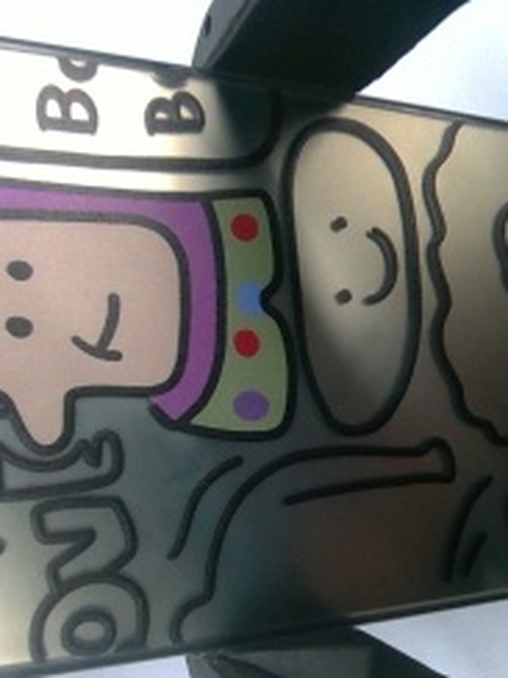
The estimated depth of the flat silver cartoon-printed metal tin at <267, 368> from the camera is 7 centimeters.
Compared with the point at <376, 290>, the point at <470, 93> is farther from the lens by 7 centimeters.
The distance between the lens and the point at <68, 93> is 7 centimeters.
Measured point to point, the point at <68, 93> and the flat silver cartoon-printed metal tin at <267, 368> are 4 centimeters apart.
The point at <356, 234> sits 8 centimeters from the camera.
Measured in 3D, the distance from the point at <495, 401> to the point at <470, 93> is 9 centimeters.
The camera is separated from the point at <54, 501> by 6 centimeters.
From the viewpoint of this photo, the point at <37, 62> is 7 centimeters away.
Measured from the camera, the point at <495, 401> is 8 centimeters away.
